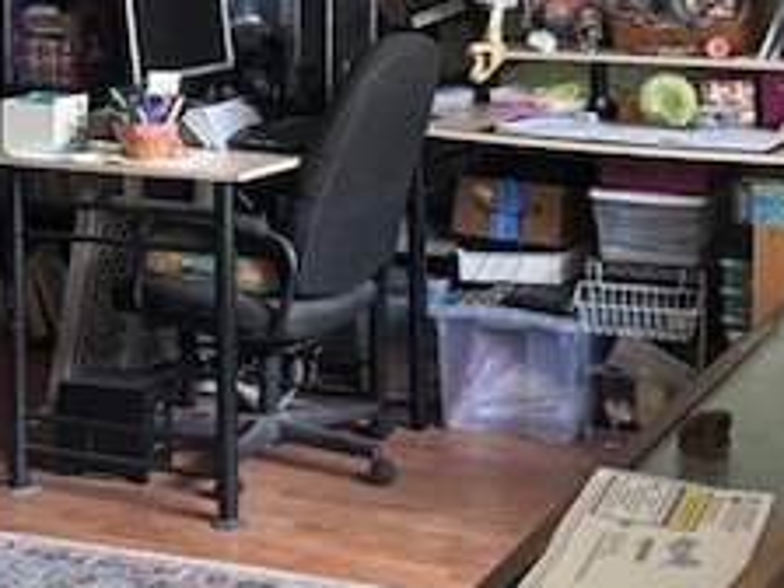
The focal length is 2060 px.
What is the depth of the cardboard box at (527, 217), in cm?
494.9
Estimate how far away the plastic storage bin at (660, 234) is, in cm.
477.0
